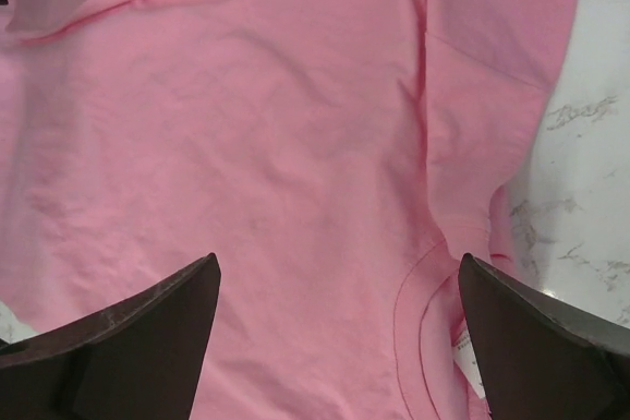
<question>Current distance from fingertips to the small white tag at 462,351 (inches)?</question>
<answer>5.9 inches</answer>
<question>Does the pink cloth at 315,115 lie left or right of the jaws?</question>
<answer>left</answer>
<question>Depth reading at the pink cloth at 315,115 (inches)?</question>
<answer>12.3 inches</answer>
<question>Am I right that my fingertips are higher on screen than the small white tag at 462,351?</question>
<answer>yes</answer>
